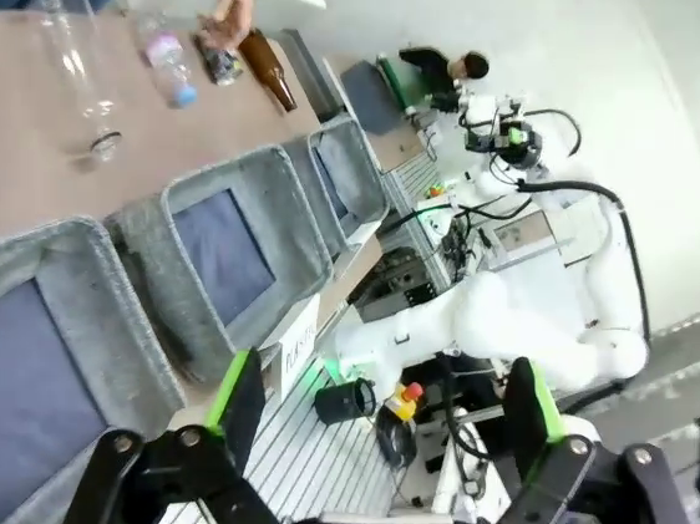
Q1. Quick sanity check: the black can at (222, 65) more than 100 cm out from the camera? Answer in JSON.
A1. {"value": false}

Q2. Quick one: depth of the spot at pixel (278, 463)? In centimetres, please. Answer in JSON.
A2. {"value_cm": 73.8}

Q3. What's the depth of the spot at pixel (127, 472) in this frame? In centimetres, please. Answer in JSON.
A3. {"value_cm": 8.7}

